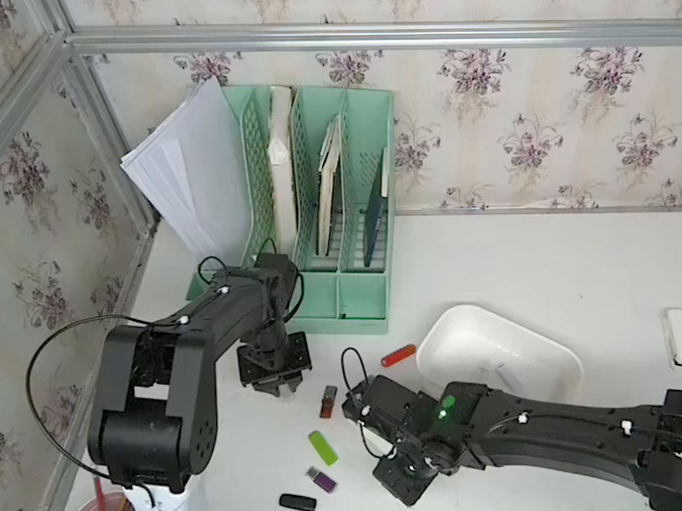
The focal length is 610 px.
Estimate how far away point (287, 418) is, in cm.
95.1
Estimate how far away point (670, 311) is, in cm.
104.4
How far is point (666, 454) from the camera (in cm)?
50.5
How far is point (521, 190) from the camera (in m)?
1.253
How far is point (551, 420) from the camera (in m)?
0.554
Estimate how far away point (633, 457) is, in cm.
48.7
